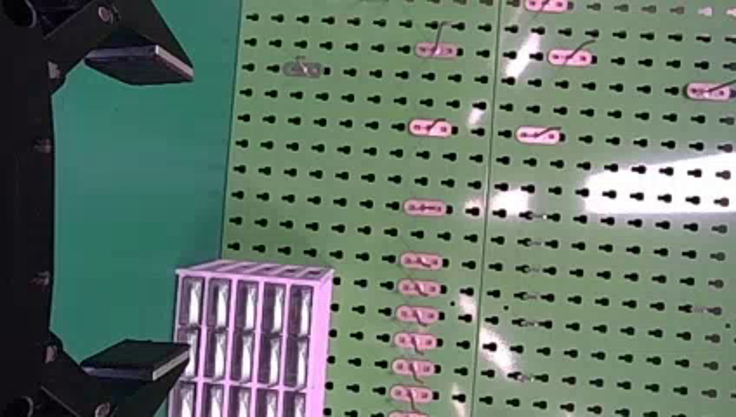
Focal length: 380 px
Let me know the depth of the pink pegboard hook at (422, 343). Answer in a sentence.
The depth of the pink pegboard hook at (422, 343) is 0.696 m.
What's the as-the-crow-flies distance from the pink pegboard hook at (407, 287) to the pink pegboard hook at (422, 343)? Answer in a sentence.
The Euclidean distance from the pink pegboard hook at (407, 287) to the pink pegboard hook at (422, 343) measures 0.107 m.
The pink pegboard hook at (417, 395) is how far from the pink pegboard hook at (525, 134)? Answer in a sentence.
Going straight from the pink pegboard hook at (525, 134) to the pink pegboard hook at (417, 395) covers 0.525 m.
